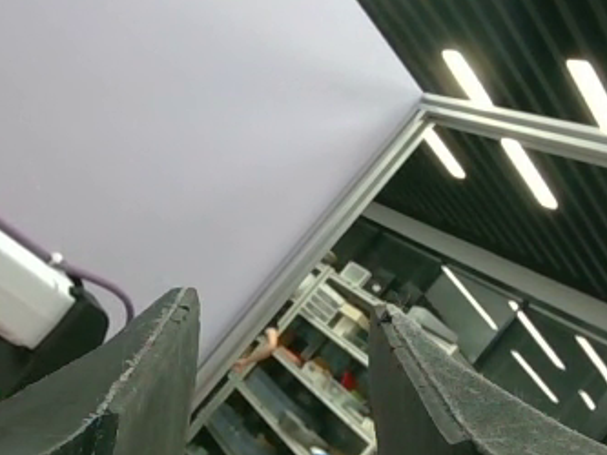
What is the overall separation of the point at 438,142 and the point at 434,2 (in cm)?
130.2

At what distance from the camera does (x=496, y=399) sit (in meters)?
0.092

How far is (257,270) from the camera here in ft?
3.246

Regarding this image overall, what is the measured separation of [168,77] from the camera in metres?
0.843

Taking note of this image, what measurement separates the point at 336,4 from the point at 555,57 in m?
2.221

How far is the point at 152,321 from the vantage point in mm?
122

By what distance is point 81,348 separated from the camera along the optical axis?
0.508 metres

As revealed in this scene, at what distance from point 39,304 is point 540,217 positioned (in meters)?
4.116

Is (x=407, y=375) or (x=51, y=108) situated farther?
(x=51, y=108)

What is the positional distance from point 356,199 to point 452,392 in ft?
3.058

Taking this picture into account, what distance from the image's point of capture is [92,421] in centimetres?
7.9

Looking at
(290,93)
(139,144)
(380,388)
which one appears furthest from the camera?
(290,93)

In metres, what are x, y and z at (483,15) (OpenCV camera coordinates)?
(0.762, -0.898, 3.016)

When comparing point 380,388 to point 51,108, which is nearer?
point 380,388

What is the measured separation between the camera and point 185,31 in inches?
32.94

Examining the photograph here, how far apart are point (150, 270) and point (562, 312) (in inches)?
161.97

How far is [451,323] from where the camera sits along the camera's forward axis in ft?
16.342

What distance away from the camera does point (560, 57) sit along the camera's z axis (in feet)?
9.385

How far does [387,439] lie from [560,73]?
10.129ft

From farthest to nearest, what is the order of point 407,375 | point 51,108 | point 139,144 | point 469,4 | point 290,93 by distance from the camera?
point 469,4, point 290,93, point 139,144, point 51,108, point 407,375

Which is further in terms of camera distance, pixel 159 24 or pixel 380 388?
pixel 159 24

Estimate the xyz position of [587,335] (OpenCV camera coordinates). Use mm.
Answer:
(1763, 673, 4462)

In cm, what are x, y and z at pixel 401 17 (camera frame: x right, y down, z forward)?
(48.6, -104.3, 352.8)
